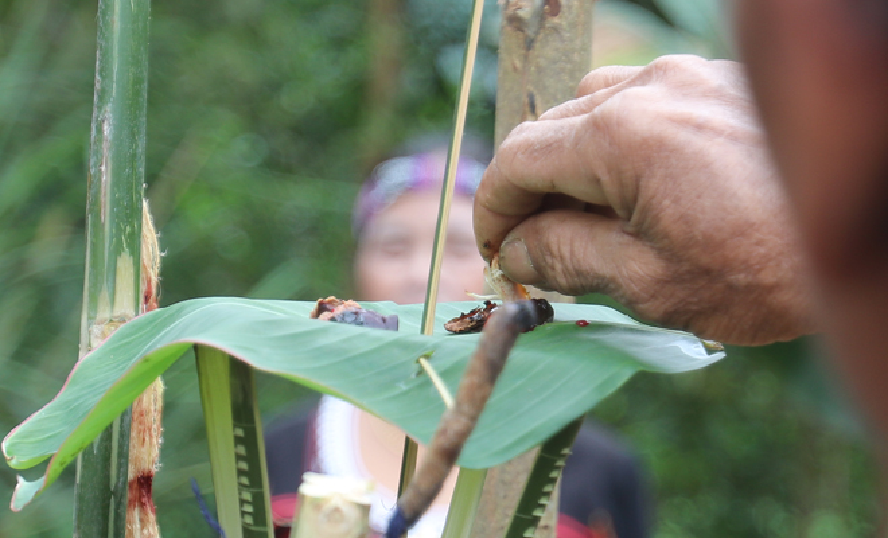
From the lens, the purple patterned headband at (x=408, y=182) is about 1442mm away.
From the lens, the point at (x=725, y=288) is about 645mm away.
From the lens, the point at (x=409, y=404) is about 599mm away.
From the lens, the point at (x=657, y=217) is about 646mm away.
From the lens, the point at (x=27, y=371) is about 1624mm away.
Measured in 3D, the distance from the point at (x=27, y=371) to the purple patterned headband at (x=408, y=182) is 598mm.
